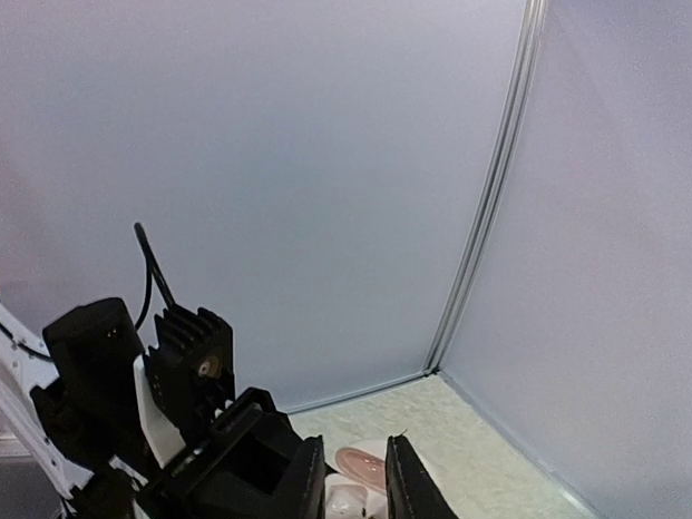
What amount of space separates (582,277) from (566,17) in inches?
20.13

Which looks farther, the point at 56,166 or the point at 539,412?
the point at 539,412

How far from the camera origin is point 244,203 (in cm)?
52.4

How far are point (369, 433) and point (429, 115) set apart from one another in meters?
0.60

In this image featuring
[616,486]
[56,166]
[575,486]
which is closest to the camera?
[56,166]

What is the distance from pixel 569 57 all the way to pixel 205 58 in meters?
0.64

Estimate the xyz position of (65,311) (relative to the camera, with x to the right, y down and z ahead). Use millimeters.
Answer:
(-405, 75, 442)

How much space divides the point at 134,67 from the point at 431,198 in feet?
1.79

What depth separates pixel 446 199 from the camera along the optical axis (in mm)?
720

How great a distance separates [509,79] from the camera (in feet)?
2.19

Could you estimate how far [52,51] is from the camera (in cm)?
30.5

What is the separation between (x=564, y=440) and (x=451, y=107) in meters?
0.69

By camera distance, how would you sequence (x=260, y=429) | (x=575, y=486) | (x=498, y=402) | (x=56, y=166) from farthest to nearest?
(x=498, y=402), (x=575, y=486), (x=56, y=166), (x=260, y=429)

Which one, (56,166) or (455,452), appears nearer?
(56,166)

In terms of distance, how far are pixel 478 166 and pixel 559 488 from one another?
68.4cm

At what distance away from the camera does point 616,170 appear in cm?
52.7

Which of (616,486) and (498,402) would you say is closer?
(616,486)

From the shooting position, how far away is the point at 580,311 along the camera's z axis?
606 millimetres

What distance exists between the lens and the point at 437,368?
36.75 inches

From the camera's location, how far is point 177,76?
401 millimetres

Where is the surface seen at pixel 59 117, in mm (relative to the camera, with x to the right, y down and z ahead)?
(-345, -170, 345)

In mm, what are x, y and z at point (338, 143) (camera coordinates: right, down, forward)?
(-12, -175, 556)

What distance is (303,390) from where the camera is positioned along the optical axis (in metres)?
0.75
